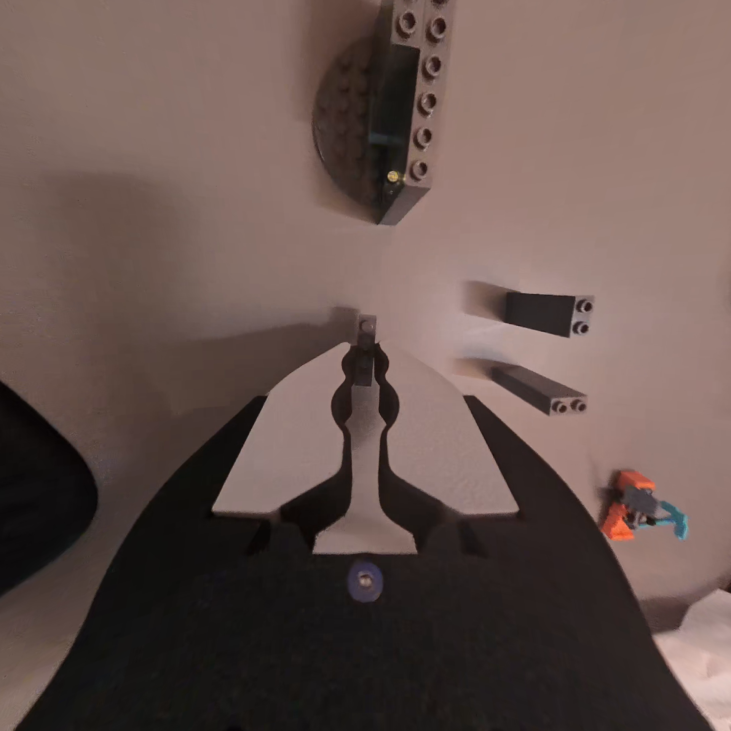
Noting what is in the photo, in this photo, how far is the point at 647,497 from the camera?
0.559 feet

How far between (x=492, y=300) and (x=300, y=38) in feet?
0.46

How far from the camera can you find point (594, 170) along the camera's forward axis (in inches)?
5.80

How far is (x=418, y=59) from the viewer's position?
3.22 inches

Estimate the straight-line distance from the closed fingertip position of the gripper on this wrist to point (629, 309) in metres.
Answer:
0.15

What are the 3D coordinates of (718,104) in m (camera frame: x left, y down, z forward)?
(-0.165, -0.122, 0.144)

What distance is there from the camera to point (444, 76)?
3.25 inches

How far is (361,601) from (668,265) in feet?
0.71

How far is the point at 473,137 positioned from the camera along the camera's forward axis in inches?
5.52

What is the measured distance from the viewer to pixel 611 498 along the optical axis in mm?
197

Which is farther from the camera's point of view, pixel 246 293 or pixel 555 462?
pixel 555 462

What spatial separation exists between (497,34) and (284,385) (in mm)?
172

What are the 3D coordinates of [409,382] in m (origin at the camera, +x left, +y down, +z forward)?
(-0.015, 0.006, 0.102)

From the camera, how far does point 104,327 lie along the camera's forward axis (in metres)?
0.15

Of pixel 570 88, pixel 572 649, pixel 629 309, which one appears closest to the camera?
pixel 572 649

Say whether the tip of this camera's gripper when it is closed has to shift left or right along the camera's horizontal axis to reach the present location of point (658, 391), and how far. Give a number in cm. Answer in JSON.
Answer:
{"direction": "right", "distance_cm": 17.2}

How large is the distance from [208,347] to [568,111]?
204 millimetres

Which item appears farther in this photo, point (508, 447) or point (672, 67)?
point (672, 67)

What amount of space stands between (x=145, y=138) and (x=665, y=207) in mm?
246

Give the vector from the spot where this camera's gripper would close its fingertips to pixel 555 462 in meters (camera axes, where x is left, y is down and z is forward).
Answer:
(-0.116, 0.068, 0.044)

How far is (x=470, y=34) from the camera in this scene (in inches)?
5.13

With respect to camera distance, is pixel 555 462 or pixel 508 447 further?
pixel 555 462

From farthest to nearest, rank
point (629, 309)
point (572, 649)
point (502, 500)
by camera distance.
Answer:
point (629, 309) → point (502, 500) → point (572, 649)

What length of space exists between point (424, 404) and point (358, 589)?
52mm

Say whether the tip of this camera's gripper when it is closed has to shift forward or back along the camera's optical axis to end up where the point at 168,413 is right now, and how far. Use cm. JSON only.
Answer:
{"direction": "forward", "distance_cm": 1.9}

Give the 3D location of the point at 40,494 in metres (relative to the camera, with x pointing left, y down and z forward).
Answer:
(0.160, 0.064, 0.151)

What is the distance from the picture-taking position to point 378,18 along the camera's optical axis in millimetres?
116
